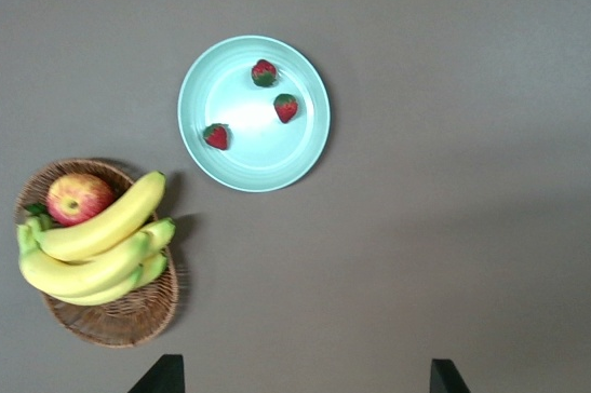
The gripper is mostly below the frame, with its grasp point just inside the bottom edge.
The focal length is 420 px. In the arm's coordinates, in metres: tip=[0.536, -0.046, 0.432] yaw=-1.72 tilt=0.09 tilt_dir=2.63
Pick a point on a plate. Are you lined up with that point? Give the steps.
Plate: pixel (269, 153)
Where the gripper would land: (337, 213)
Gap right in the picture ≈ -0.090 m
Gap up in the picture ≈ 0.086 m
Picture right, in the arm's axes = (cos(yaw), sin(yaw)) = (cos(-1.72), sin(-1.72)) = (-0.149, -0.989)
Picture up, in the arm's axes = (-sin(yaw), cos(yaw)) = (0.989, -0.149)
Move = gap right * picture right + gap up * picture up = -0.090 * (-0.149, -0.989) + 0.086 * (0.989, -0.149) = (0.098, 0.076) m
Goal = tip + move = (0.536, -0.046) + (0.098, 0.076) = (0.634, 0.030) m
Length of the move = sqrt(0.098^2 + 0.076^2) = 0.124 m
Lined up (within 0.02 m)? 0.124 >= 0.02, so no
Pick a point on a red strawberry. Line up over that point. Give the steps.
Red strawberry: pixel (285, 105)
Where the gripper would land: (337, 213)
Gap right in the picture ≈ -0.061 m
Gap up in the picture ≈ 0.146 m
Picture right, in the arm's axes = (cos(yaw), sin(yaw)) = (cos(-1.72), sin(-1.72)) = (-0.149, -0.989)
Picture up, in the arm's axes = (-sin(yaw), cos(yaw)) = (0.989, -0.149)
Move = gap right * picture right + gap up * picture up = -0.061 * (-0.149, -0.989) + 0.146 * (0.989, -0.149) = (0.153, 0.039) m
Goal = tip + move = (0.536, -0.046) + (0.153, 0.039) = (0.689, -0.007) m
Length of the move = sqrt(0.153^2 + 0.039^2) = 0.158 m
Lined up to begin with (within 0.02 m)? 0.158 >= 0.02, so no
